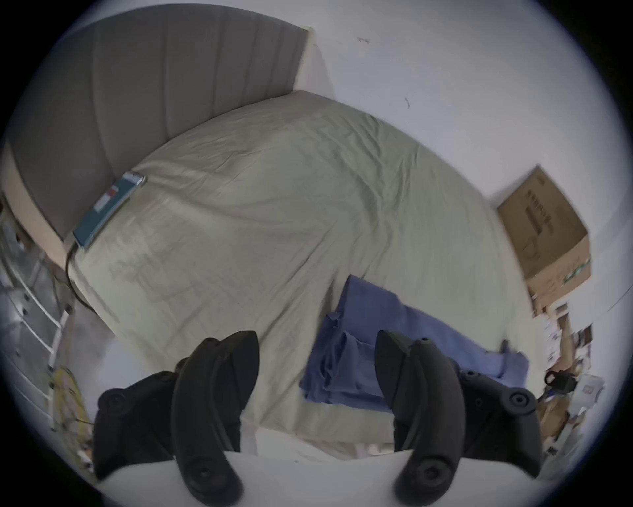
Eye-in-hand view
How far apart, point to point, are the surface at <410, 134> and the surface at <370, 415>? A rough figure will do. Say it as you would aloud. Answer: Forty-six inches
How far apart, point to point, are the surface at <220, 300> and the surface at <216, 145>? A rough figure will do. Say it as you would aloud. Answer: Thirteen inches
How far apart, point to point, are the surface at <327, 403> and the surface at <223, 227>? A rough figure will do. Say it as you would aloud. Answer: Ten inches
distance camera the surface at <220, 300>
A rough figure will do. Say it as you would aloud. Answer: Seven inches
Which is closer to the camera if you compare the surface at <370, 415> and the surface at <415, 235>? Answer: The surface at <370, 415>
What's the z-distance of the surface at <223, 227> from the camera? A rough figure will do. Say it as you would aloud. Answer: Nine inches
distance from camera to the surface at <327, 403>? A rough figure will do. Say it as you would aloud. Answer: Six inches
